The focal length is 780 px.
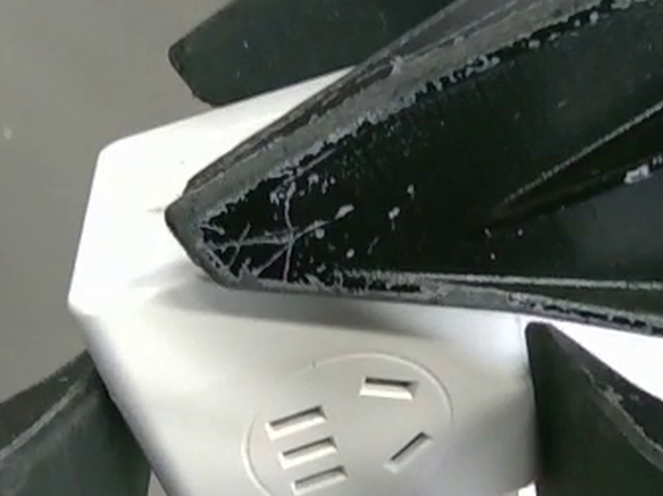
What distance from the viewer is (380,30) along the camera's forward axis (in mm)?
148

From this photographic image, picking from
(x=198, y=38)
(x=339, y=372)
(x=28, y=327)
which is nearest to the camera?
(x=339, y=372)

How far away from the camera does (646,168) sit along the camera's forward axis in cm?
8.5

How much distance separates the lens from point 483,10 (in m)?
0.080

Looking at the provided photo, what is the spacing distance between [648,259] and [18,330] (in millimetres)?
236

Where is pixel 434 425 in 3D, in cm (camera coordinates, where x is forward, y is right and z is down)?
(12.1, 1.6, 2.8)

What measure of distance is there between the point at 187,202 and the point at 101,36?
267mm

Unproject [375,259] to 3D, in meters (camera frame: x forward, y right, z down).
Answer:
(0.090, 0.005, 0.001)

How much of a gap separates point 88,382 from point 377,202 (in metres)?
0.055

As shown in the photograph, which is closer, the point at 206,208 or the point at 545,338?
the point at 206,208

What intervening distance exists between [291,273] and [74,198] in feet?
0.776

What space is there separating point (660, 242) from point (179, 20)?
0.320m

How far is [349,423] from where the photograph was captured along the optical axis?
0.390 ft

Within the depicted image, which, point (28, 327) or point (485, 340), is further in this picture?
point (28, 327)

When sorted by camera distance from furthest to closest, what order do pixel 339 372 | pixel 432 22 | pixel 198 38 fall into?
pixel 198 38
pixel 339 372
pixel 432 22

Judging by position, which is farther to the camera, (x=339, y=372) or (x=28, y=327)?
(x=28, y=327)

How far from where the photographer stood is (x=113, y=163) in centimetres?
12.9

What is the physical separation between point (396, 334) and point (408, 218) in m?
0.031

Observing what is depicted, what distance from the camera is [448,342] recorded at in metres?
0.116

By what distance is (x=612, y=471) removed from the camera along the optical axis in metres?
0.097

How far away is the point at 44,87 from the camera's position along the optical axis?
301 mm

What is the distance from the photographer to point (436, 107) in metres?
0.082

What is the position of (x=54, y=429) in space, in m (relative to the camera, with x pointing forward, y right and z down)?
(0.097, -0.034, 0.023)
